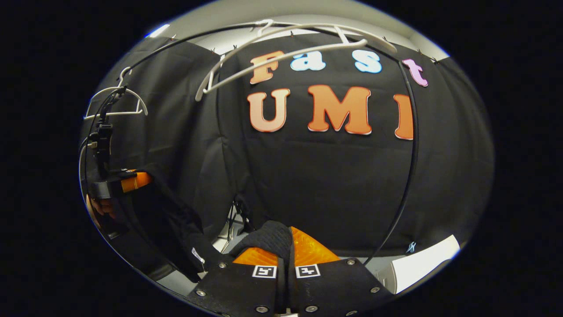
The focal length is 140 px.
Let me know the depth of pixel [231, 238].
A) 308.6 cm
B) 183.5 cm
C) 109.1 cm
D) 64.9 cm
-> C
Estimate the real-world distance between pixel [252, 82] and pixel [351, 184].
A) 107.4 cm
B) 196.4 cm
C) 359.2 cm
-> A
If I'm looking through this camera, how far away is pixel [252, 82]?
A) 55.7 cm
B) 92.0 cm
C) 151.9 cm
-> B
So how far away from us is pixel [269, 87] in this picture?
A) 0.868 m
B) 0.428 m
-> A
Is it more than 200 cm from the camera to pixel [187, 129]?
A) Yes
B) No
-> B
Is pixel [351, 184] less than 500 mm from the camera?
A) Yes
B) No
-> B
